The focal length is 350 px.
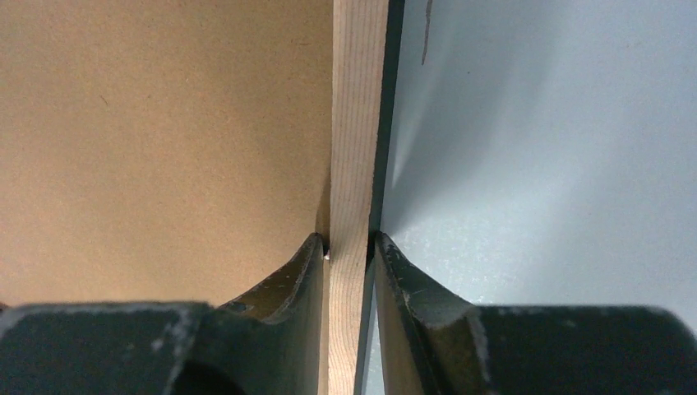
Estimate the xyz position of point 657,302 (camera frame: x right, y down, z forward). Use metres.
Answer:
(0.113, 0.038, 0.128)

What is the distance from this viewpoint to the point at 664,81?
94 mm

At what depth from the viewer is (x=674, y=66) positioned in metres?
0.092

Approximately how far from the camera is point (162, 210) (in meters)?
0.185

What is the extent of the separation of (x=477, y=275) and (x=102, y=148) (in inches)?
7.41

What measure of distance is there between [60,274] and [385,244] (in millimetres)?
281

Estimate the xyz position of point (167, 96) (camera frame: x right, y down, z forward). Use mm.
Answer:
(-76, -42, 145)

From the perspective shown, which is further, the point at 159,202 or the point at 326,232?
the point at 159,202

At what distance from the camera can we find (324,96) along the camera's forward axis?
123 mm

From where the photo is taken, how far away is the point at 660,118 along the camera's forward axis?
9.9 centimetres

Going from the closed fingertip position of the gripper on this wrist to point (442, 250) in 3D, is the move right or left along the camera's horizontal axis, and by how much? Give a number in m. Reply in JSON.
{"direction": "right", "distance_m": 0.039}

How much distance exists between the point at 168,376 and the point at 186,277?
0.201 metres

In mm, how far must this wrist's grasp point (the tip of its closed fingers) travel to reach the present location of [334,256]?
10

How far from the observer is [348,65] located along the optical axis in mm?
109

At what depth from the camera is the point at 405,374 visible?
0.067 m

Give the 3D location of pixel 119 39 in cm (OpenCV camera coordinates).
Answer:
(-9.1, -6.3, 13.8)

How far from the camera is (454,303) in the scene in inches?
3.01

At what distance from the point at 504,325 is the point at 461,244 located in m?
0.114

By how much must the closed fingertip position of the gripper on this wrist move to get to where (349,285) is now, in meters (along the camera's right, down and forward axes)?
(0.000, 0.019, 0.001)

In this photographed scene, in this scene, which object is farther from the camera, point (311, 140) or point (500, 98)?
point (311, 140)

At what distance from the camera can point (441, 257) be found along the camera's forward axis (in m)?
0.150

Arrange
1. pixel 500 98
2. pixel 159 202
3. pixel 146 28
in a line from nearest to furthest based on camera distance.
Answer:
pixel 500 98
pixel 146 28
pixel 159 202

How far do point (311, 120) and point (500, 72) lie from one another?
0.065m

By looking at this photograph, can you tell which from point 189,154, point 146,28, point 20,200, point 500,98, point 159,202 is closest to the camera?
point 500,98

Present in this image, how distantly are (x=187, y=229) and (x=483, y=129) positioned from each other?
15.2cm

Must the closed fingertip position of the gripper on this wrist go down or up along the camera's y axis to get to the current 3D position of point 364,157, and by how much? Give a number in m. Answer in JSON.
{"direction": "up", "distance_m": 0.031}

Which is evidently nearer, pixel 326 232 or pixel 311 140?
pixel 311 140
